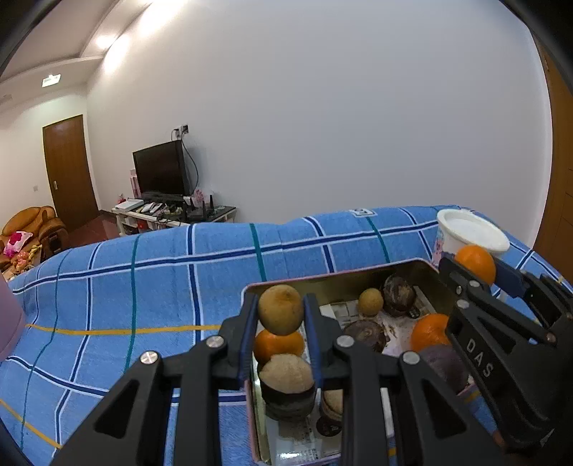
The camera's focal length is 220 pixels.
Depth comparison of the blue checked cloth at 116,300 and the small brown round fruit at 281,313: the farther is the blue checked cloth.
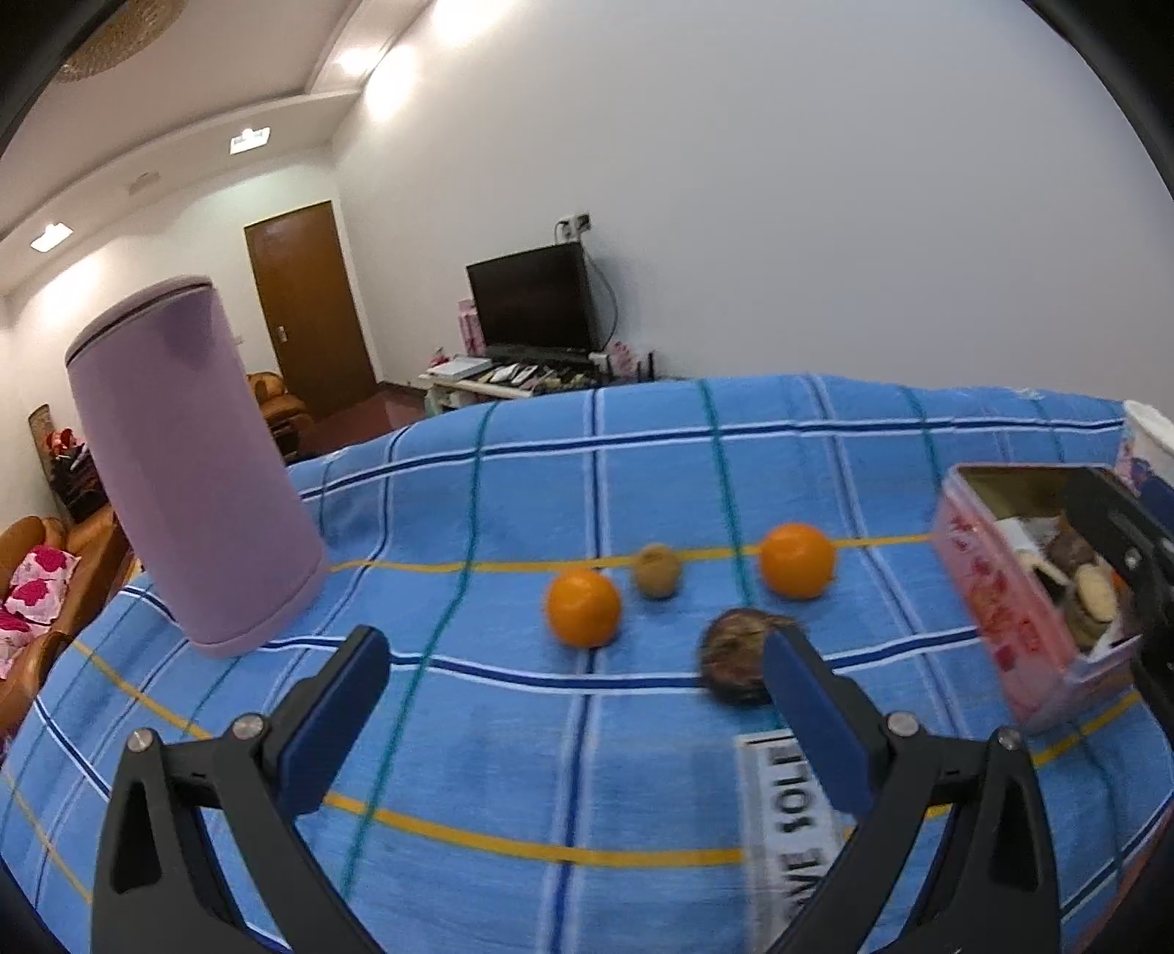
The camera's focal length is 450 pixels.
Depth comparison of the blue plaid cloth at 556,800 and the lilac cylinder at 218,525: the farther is the lilac cylinder.
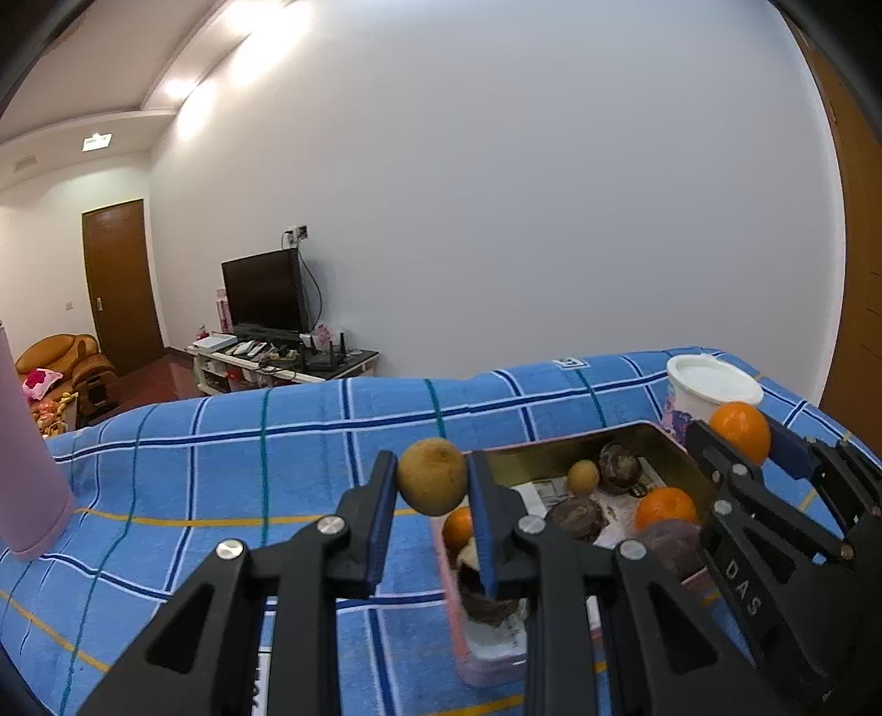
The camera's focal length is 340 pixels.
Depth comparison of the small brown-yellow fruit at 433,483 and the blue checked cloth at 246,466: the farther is the blue checked cloth.
